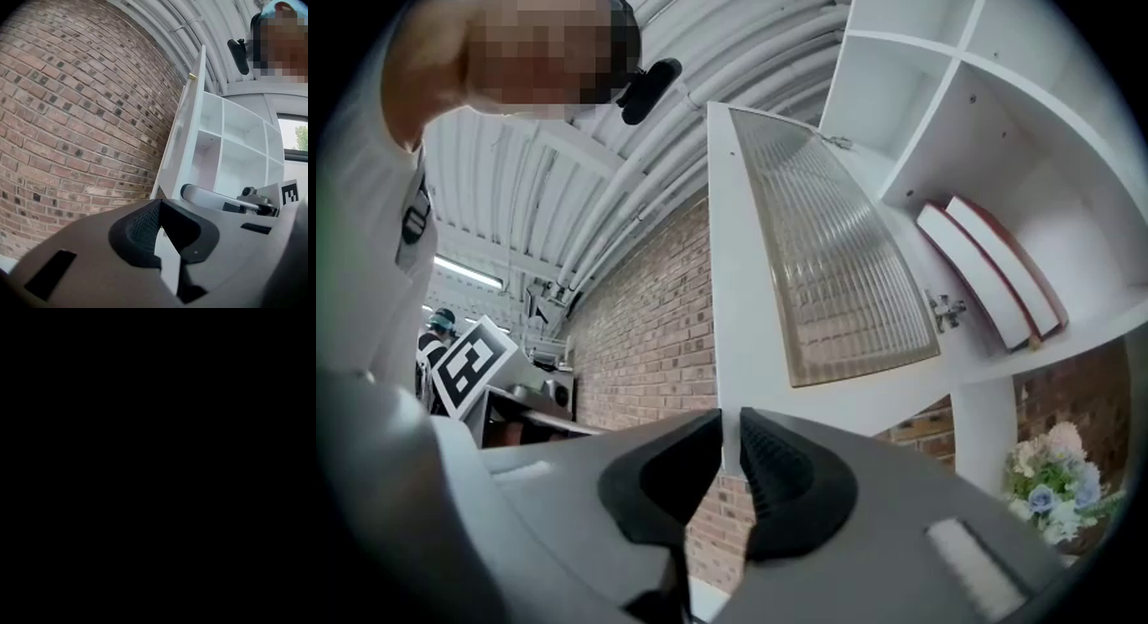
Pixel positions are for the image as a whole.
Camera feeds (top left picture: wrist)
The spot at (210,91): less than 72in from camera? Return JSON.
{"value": true}
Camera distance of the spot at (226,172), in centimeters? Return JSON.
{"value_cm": 58.3}
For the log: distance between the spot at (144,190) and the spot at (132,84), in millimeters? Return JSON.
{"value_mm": 775}
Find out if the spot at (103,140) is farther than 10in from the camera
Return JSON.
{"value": true}
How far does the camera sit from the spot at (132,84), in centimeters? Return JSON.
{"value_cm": 52.4}
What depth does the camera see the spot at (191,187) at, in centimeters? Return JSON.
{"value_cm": 10.9}
